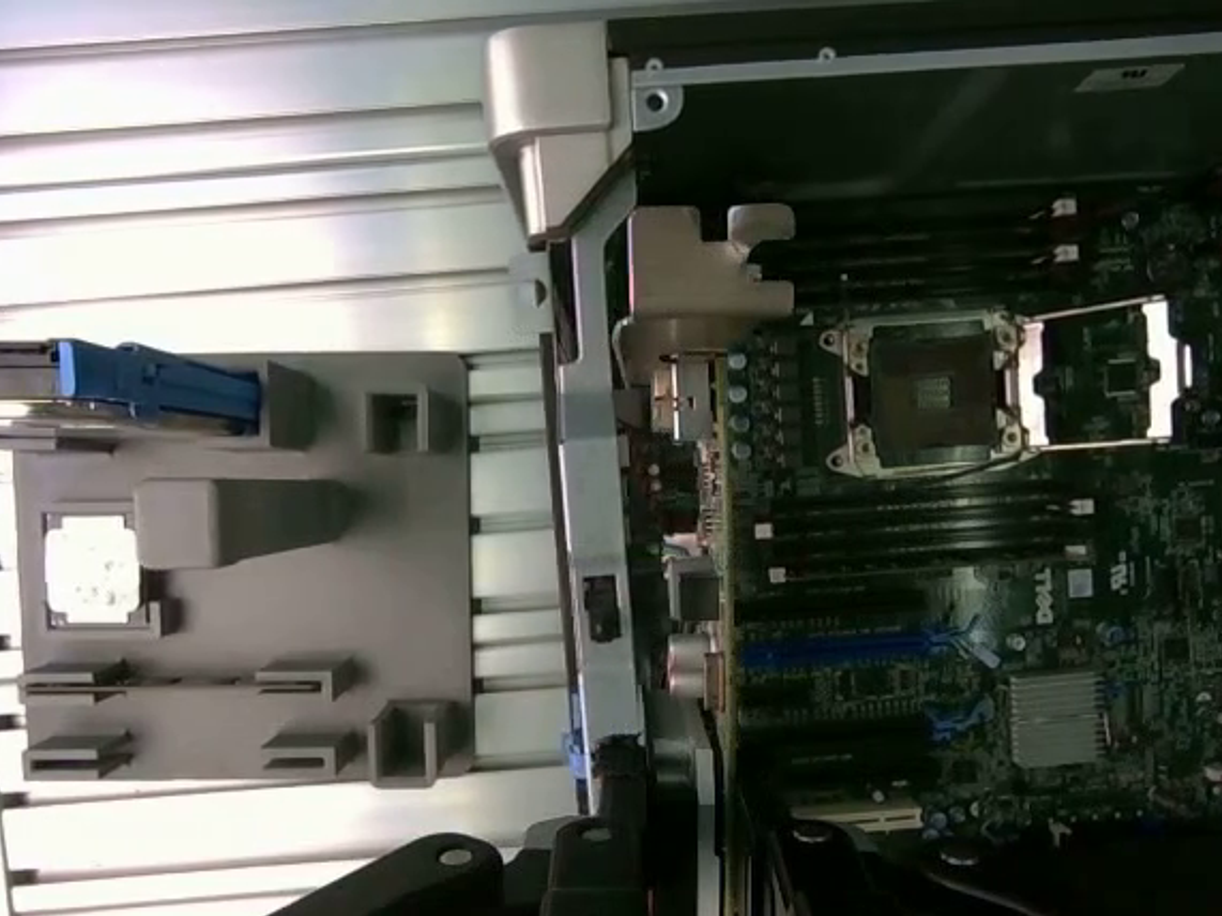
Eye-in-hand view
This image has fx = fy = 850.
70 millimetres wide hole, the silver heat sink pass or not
Yep
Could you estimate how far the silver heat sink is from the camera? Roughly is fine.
Roughly 397 millimetres
